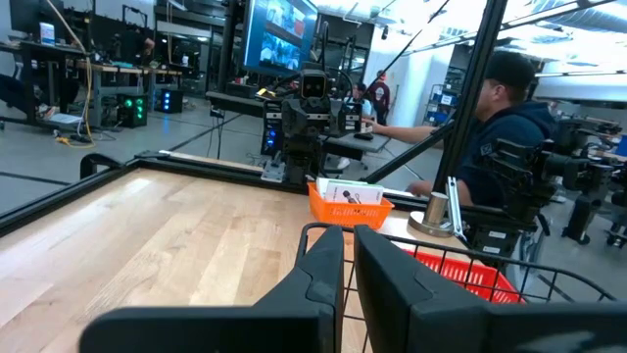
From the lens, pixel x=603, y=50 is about 393.1 cm away.
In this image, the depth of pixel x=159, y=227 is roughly 48.5 cm.
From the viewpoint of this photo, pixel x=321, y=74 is 58.7 cm away.
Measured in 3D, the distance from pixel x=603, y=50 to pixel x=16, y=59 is 680.7 cm.
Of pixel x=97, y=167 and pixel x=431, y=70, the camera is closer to pixel x=97, y=167.
